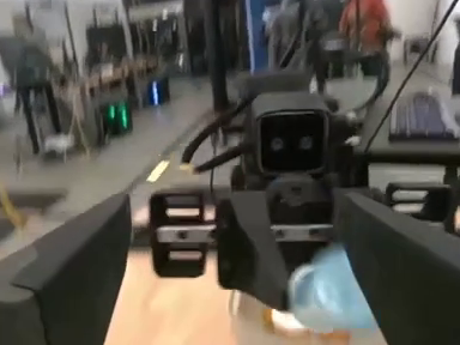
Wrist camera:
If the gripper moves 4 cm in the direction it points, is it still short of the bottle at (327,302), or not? No
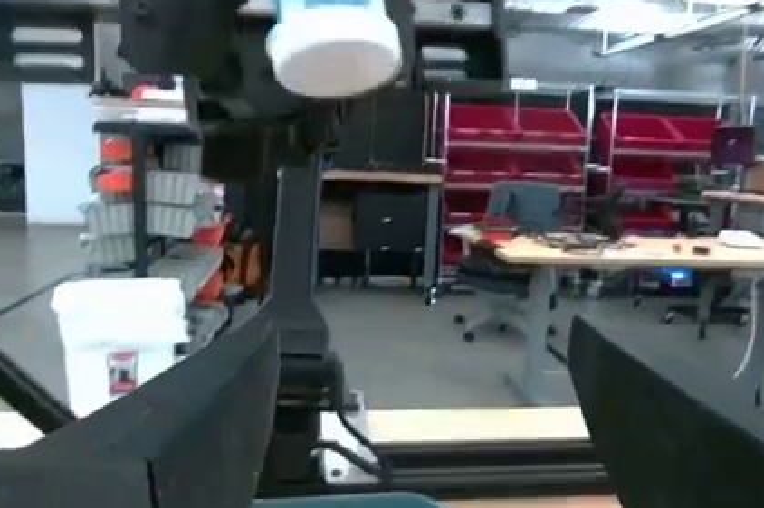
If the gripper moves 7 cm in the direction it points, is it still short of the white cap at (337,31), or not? No
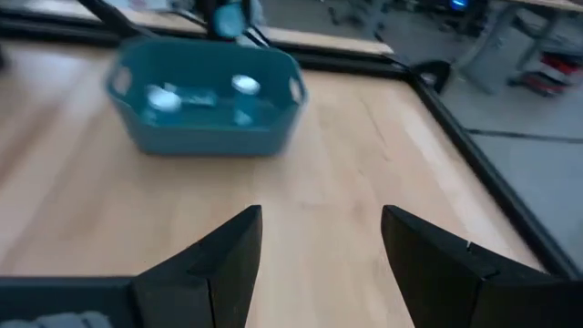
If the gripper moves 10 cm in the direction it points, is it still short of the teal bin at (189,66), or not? Yes
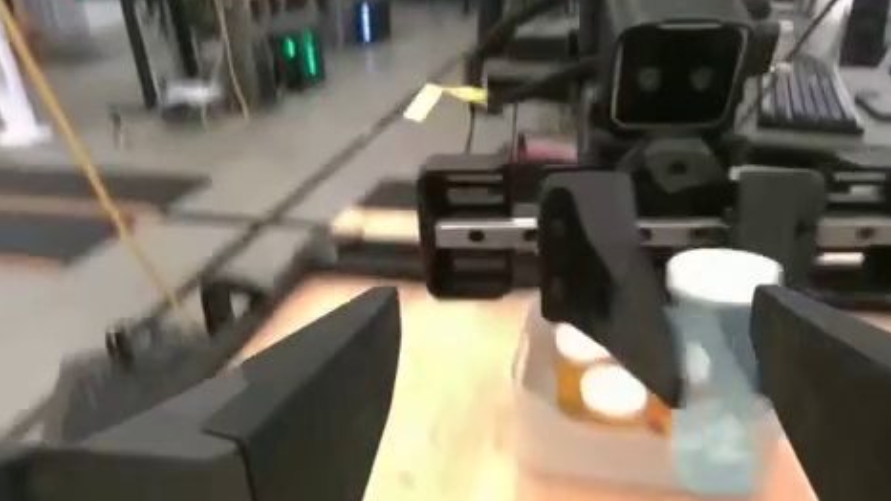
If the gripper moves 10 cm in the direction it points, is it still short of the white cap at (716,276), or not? No
